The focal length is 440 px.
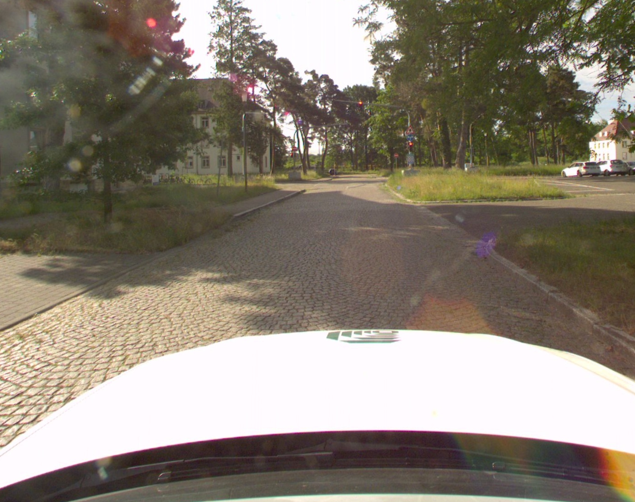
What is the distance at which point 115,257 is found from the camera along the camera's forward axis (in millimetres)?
9100

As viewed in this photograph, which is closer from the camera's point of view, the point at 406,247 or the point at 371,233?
the point at 406,247

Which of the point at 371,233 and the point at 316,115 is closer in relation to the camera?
the point at 371,233

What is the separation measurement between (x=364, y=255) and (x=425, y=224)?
445 cm

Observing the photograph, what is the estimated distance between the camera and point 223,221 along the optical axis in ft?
43.9

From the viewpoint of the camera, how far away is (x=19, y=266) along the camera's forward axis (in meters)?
8.43

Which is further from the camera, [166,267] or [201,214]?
[201,214]

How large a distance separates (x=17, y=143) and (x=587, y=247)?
28.6 meters

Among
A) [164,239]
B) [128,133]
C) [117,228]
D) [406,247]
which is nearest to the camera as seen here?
[406,247]

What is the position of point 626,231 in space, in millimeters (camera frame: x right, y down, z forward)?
(5350, -303, 7254)

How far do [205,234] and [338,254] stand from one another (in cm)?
470

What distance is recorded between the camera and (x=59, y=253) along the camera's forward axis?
950 cm

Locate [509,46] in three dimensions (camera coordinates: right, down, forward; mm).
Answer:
(2812, -2889, 5772)

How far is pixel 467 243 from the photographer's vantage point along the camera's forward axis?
343 inches

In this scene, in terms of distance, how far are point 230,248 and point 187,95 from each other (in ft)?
22.0

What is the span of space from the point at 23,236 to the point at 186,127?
4.28 m

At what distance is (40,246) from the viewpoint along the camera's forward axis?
9.77 m

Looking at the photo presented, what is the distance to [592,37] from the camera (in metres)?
4.19

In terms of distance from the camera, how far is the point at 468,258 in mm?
7428

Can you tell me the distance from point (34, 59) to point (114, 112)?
2.08 m

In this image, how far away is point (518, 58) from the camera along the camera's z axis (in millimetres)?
6813

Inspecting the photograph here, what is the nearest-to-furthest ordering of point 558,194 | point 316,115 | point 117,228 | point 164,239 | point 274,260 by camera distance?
1. point 274,260
2. point 164,239
3. point 117,228
4. point 558,194
5. point 316,115

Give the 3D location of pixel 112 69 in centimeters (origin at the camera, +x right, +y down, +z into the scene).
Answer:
(-492, -431, 1054)
